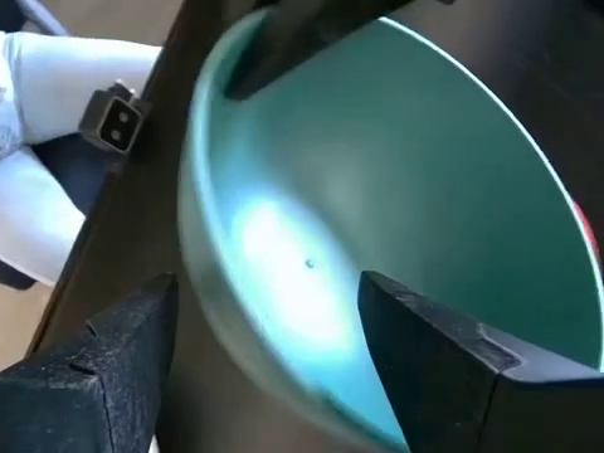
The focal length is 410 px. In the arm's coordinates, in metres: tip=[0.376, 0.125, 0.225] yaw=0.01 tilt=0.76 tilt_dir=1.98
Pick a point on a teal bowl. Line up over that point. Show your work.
Teal bowl: pixel (371, 169)
Going straight down, the gripper lands at: (358, 340)
Error right in the picture ≈ 0.025 m
Error up in the picture ≈ 0.073 m
Picture right, in the arm's axes = (cos(yaw), sin(yaw)) = (cos(0.01), sin(0.01)) = (1.000, 0.010)
Picture up, in the arm's axes = (-sin(yaw), cos(yaw)) = (-0.010, 1.000)
Move = error right × picture right + error up × picture up = 0.025 × (1.000, 0.010) + 0.073 × (-0.010, 1.000) = (0.024, 0.073) m
New position = tip + move = (0.376, 0.125) + (0.024, 0.073) = (0.400, 0.198) m
Distance to move = √(0.024² + 0.073²) = 0.077 m
Lined up before the move (within 0.02 m)? 0.077 ≥ 0.02, so no
